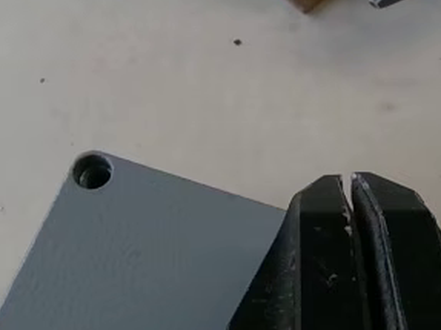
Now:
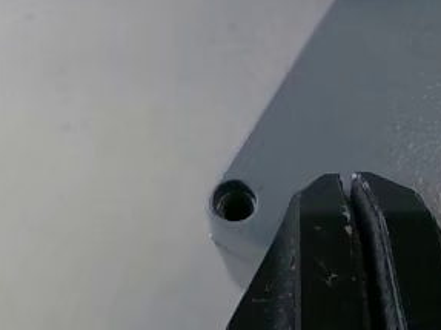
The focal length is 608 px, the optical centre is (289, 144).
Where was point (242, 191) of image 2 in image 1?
out of view
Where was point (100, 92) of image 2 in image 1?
out of view
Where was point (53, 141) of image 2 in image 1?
out of view
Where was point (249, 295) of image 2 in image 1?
on the gripper
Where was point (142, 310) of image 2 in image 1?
out of view
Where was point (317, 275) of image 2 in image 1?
on the gripper
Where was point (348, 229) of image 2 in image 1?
on the gripper
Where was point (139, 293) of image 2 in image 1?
out of view
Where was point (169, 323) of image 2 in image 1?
out of view
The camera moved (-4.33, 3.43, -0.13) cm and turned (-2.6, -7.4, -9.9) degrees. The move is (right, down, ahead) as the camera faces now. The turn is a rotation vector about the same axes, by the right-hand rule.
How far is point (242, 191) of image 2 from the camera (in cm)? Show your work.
In image 1: out of view, so can't triangulate
Depth by eye ≈ 10.6 cm
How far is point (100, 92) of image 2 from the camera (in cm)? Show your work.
In image 1: out of view, so can't triangulate
Depth by eye ≈ 17.1 cm
